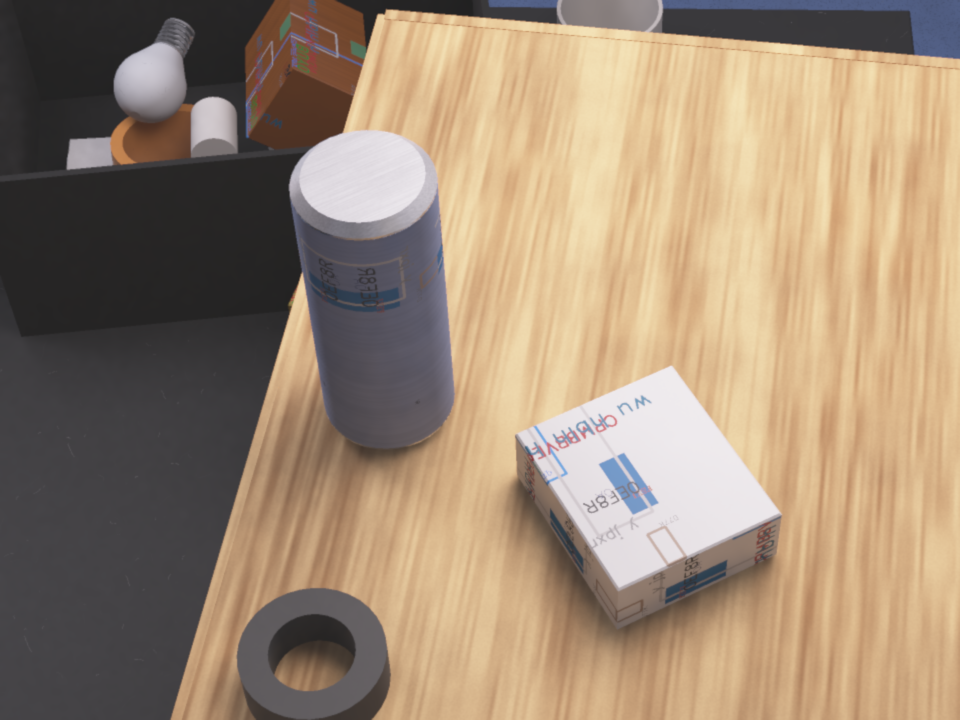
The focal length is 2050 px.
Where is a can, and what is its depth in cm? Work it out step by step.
Position in the image: (375, 286)
Edges: (306, 295), (445, 284)
Size in the image = √((445 − 306)² + (295 − 284)²) = 139 px
Physical size ≈ 5.2 cm
Depth = focal length × physical size / size in the image = 2050 × 5.2 / 139 = 76.7 cm
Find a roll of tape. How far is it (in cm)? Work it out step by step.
Position in the image: (303, 626)
Edges: (237, 653), (387, 653)
Size in the image = 387 − 237 = 150 px
Physical size ≈ 5.4 cm
Depth = focal length × physical size / size in the image = 2050 × 5.4 / 150 = 73.8 cm
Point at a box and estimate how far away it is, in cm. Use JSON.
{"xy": [303, 72], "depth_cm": 148.2}
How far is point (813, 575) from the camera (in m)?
0.78
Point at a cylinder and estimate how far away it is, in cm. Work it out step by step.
Position in the image: (213, 128)
Edges: (191, 127), (236, 126)
Size in the image = √((236 − 191)² + (127 − 126)²) = 45 px
Physical size ≈ 3.3 cm
Depth = focal length × physical size / size in the image = 2050 × 3.3 / 45 = 150.3 cm
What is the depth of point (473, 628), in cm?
76.7
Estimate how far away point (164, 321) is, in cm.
157.2
